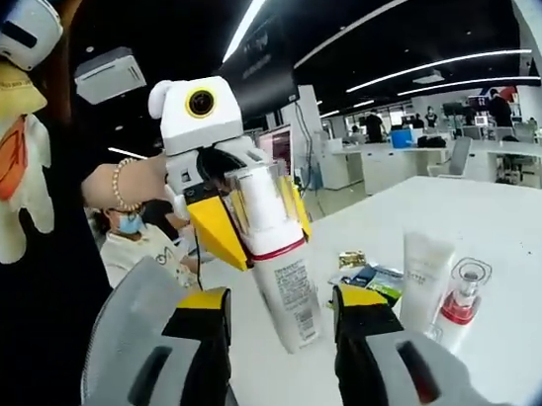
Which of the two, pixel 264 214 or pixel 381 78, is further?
pixel 381 78

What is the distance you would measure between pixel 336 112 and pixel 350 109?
39.6cm

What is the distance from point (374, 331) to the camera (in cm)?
6.3

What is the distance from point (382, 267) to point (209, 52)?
331.5 cm

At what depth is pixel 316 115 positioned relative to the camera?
4473 mm

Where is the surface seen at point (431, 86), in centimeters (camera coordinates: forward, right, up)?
(365.9, 422.9, 309.5)

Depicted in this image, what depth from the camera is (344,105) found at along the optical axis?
16.261 ft

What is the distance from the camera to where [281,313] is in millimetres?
99

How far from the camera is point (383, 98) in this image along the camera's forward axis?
456.7cm

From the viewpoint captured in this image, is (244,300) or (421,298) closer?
(421,298)

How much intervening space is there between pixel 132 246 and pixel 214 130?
2.455 ft

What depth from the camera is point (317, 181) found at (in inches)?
164.92

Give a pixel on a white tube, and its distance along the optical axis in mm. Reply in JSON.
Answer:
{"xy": [423, 278], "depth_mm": 155}

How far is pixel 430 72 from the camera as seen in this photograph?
334.0 cm

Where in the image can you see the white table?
(522,245)

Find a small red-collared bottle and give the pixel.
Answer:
[457,307]

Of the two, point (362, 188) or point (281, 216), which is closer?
point (281, 216)

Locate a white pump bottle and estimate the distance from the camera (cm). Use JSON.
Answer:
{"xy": [277, 256], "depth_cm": 9.3}

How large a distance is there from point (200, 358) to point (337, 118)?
579.5 cm

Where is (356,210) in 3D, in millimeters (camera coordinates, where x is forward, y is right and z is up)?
(763, 330, -32)

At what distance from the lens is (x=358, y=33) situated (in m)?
2.260
